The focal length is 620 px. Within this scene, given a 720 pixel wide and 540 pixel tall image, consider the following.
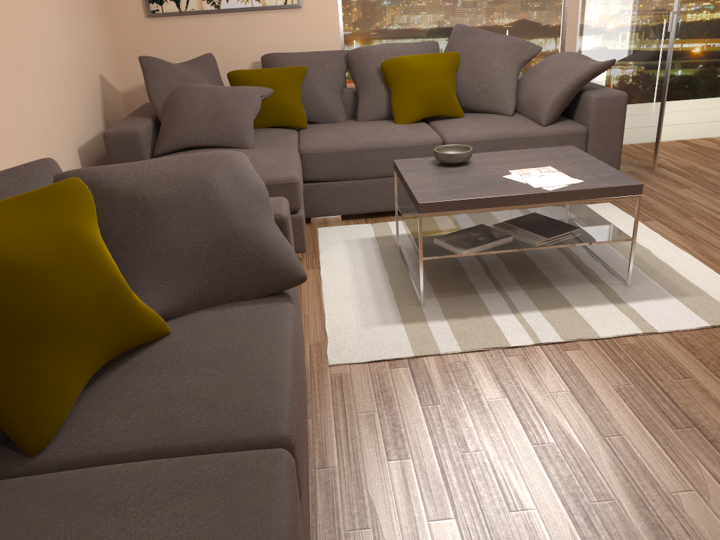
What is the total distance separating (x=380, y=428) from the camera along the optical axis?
2.34m

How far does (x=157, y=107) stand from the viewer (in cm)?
438

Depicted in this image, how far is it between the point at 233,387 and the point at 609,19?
16.1 ft

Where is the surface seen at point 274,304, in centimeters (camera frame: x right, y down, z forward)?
(-29, 12, 210)

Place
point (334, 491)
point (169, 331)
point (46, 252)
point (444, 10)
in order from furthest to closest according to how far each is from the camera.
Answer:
point (444, 10) > point (334, 491) > point (169, 331) > point (46, 252)

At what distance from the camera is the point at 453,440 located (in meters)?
2.25

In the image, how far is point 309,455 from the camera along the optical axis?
222 cm

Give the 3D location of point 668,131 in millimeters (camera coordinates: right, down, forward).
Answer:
(3155, -1421, 6380)

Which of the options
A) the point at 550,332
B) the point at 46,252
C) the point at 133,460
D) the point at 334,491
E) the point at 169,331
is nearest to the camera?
the point at 133,460

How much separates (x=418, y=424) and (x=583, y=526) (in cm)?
68

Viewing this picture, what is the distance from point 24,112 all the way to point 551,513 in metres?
3.30

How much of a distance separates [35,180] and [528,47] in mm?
3789

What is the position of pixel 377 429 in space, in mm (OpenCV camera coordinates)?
(64, 598, 2330)

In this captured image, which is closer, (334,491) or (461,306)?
(334,491)

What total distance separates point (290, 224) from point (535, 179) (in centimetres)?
140

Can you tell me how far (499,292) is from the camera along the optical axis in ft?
10.8

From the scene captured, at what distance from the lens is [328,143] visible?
427cm

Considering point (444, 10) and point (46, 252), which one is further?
point (444, 10)

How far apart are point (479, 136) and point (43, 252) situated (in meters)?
3.30

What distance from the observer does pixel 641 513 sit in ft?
6.22

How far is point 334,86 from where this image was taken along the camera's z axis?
4.95 metres

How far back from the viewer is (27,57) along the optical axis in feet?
11.6

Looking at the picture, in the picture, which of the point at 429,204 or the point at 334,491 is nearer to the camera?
the point at 334,491
